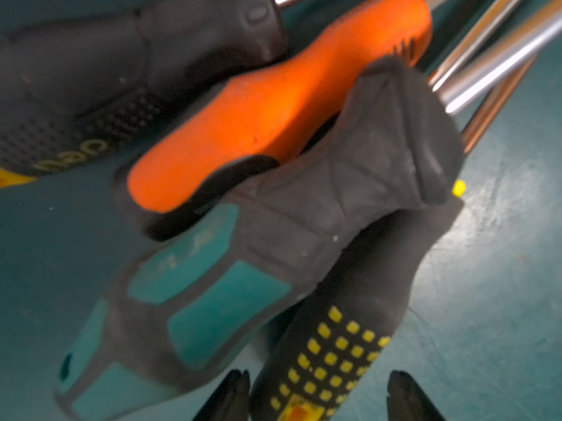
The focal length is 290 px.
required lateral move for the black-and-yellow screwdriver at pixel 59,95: Left
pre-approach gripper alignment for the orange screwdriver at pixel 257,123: Left: 1 centimeter and up: 8 centimeters
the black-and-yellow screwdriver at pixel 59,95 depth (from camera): 6 centimeters
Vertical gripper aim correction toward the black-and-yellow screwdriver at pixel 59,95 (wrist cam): Up
